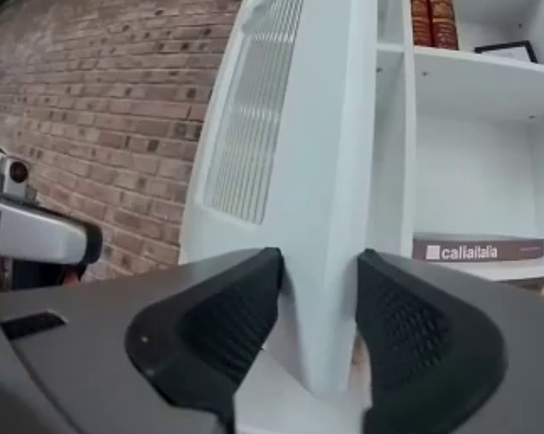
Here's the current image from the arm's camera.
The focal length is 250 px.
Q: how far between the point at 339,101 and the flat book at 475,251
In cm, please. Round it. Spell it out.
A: Thirty-six centimetres.
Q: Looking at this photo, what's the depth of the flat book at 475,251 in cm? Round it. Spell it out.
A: Thirty-two centimetres.
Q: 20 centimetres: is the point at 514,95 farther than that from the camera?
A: Yes.
